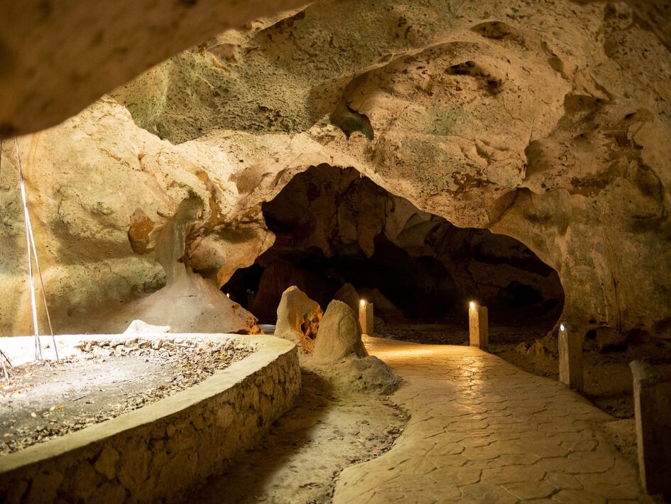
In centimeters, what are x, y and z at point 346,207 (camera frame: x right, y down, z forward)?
(47, -179, 1964)

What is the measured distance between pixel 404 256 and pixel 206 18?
21.5 meters

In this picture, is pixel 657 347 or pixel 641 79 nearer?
pixel 641 79

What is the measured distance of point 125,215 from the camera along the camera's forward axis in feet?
35.7

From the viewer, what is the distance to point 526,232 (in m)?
12.0

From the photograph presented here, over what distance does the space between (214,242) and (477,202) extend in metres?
6.68

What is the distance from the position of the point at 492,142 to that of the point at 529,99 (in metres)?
1.49

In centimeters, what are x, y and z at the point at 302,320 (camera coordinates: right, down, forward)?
(-71, 149, 1078)

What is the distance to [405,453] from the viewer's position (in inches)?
199

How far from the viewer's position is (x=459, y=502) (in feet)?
13.1

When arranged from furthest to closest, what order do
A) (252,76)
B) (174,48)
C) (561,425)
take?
(252,76), (561,425), (174,48)

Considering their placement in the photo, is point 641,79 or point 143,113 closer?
point 641,79

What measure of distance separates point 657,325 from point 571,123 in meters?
4.39

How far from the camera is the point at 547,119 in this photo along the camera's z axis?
26.3ft

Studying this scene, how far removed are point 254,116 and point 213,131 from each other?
2.57ft

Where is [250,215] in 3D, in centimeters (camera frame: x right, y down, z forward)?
(-225, -99, 1317)

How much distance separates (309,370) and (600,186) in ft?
21.4

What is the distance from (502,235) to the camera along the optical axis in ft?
65.5

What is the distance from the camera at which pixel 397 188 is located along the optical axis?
11457mm

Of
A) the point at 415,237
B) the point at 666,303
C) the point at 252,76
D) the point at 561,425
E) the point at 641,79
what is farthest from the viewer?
the point at 415,237

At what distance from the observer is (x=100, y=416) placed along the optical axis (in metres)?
4.28

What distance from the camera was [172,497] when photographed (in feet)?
13.2
